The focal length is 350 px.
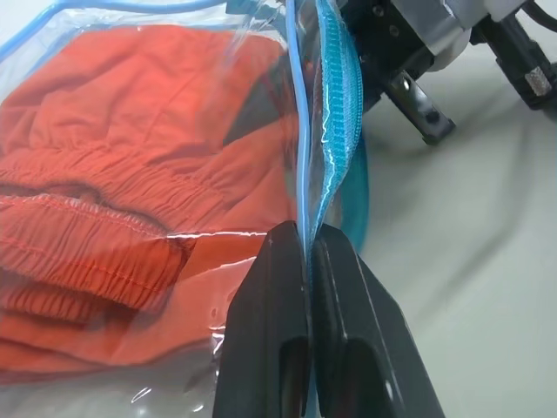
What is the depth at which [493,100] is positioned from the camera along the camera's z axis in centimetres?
18.7

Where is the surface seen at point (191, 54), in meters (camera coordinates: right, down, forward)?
(-0.048, -0.087, 0.190)

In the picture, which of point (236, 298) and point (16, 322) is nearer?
point (236, 298)

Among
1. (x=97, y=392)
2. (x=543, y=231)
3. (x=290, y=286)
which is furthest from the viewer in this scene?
(x=543, y=231)

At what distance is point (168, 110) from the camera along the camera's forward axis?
0.171 metres

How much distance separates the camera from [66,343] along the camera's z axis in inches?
4.54

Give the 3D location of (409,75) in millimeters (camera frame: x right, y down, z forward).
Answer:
(56, -58, 147)

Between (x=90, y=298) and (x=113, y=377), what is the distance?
0.027 meters

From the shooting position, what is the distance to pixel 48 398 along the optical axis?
110 mm

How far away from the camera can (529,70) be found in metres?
0.166

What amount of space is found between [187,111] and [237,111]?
25 millimetres

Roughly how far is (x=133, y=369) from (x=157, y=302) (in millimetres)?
23

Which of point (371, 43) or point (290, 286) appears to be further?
point (371, 43)

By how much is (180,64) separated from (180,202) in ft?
0.310

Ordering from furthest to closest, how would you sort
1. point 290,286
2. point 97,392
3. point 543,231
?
1. point 543,231
2. point 97,392
3. point 290,286

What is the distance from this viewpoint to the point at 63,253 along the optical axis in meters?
0.117

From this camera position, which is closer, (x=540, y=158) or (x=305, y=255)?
(x=305, y=255)

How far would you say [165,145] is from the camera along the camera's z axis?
0.515 ft

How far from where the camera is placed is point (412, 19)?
0.130 metres

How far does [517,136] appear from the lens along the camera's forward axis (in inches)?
6.85

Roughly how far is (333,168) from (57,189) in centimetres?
11.2

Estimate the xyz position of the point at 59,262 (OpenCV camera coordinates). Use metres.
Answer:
(-0.075, 0.018, 0.116)

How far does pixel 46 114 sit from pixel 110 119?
1.19 inches
